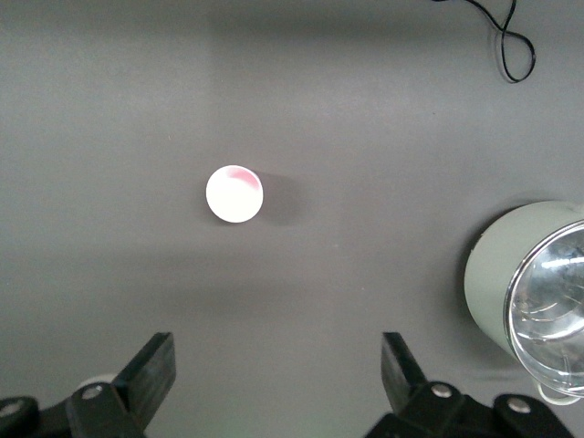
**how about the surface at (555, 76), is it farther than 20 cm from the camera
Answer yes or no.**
Yes.

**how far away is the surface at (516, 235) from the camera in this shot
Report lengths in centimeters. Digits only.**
49.2

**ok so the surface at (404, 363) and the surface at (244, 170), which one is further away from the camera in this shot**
surface at (244, 170)

